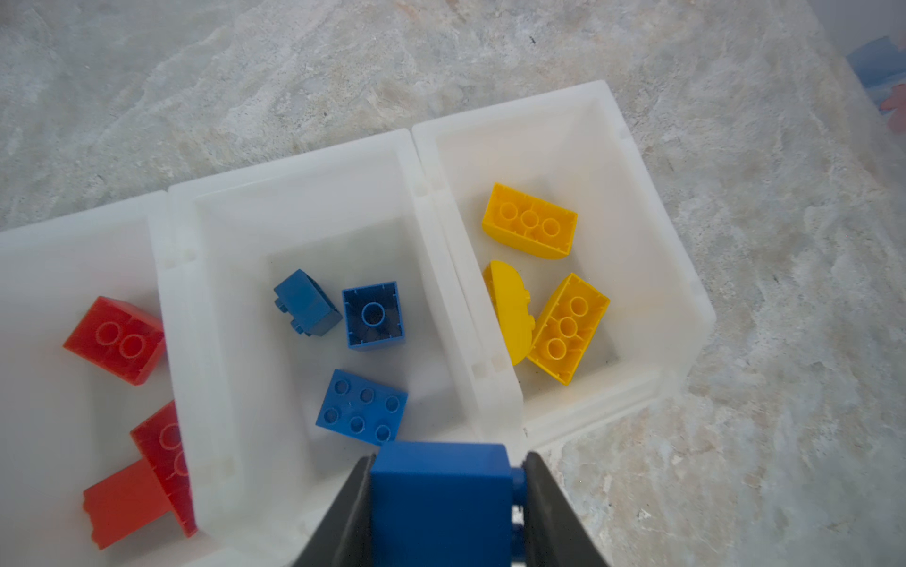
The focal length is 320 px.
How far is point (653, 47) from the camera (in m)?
0.301
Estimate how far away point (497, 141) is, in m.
0.190
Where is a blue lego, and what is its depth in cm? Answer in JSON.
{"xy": [303, 300], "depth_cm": 18.9}
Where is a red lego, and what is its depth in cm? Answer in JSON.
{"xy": [118, 335], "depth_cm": 19.1}
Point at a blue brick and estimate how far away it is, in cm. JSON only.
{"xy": [373, 302], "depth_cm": 19.2}
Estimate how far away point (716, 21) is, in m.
0.315
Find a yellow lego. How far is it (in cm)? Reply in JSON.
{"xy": [577, 304], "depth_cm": 21.9}
